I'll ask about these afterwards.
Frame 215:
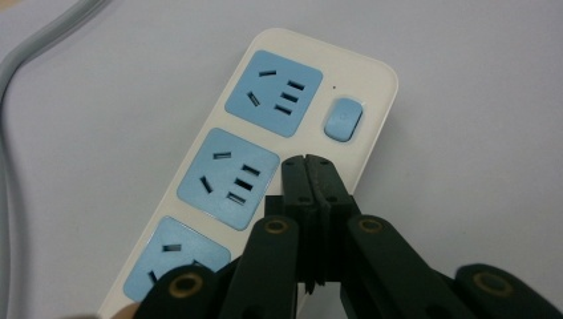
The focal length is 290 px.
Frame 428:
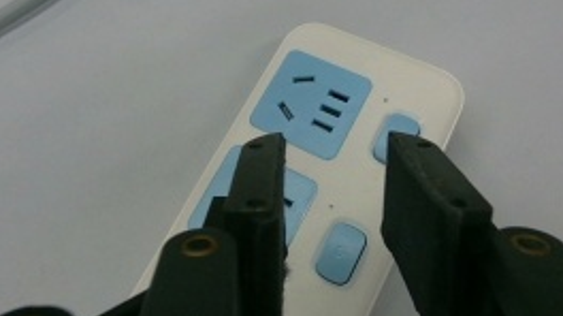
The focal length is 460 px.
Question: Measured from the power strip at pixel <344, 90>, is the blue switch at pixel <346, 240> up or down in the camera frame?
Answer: down

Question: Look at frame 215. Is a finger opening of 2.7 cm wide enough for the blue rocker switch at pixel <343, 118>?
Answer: Yes.

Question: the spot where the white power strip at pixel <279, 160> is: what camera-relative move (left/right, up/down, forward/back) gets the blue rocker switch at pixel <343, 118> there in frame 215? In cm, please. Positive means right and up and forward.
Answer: [-2.6, -1.7, 0.0]

